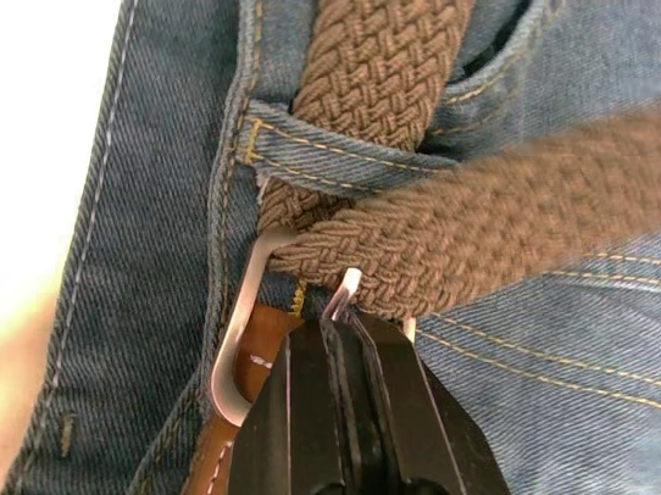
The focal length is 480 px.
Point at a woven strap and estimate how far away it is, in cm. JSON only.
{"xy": [434, 244], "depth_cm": 9.2}
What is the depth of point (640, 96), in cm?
13.7
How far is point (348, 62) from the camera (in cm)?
9.4
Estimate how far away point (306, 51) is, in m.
0.10
